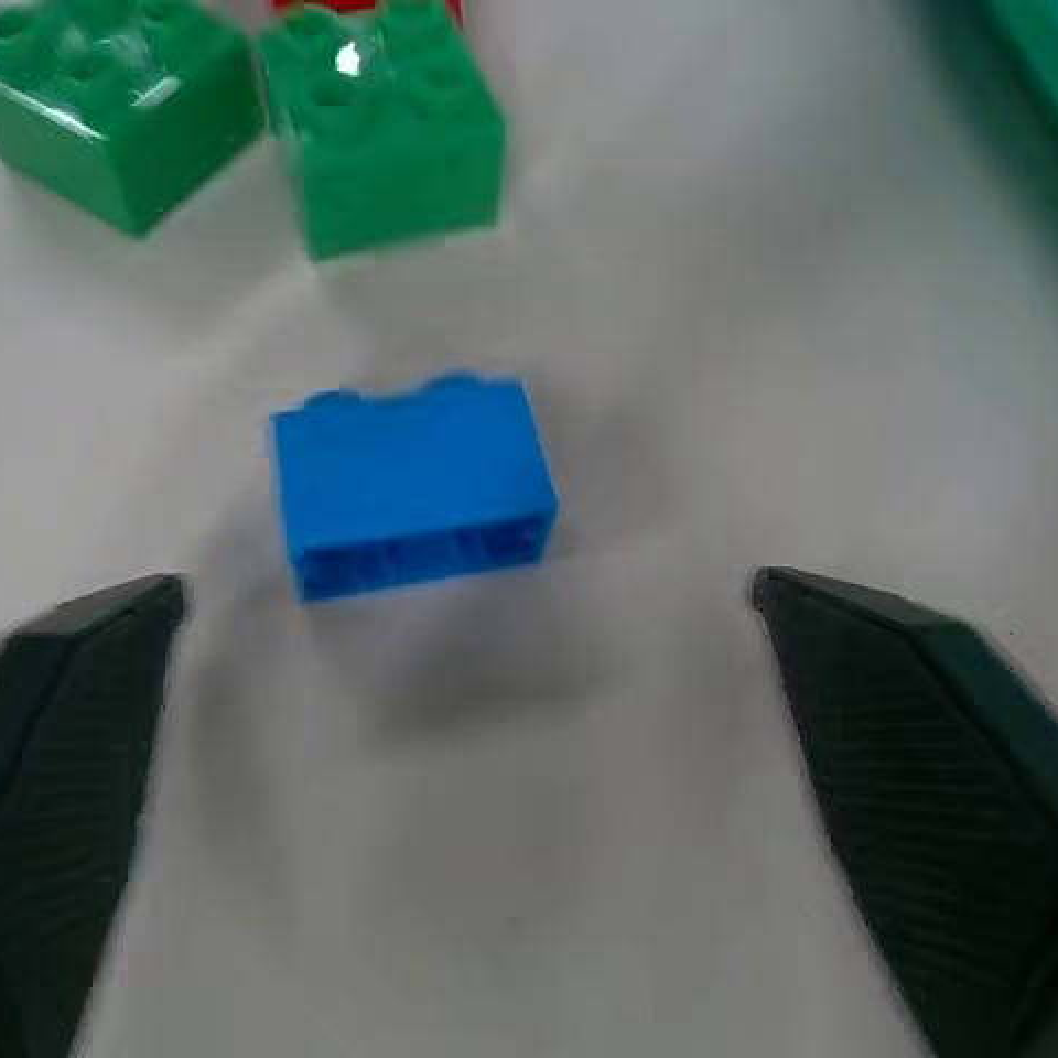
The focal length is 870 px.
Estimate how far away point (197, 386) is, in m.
0.13
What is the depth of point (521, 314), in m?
0.14
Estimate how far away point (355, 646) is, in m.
0.11
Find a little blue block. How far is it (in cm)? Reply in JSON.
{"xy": [411, 486], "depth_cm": 10.2}
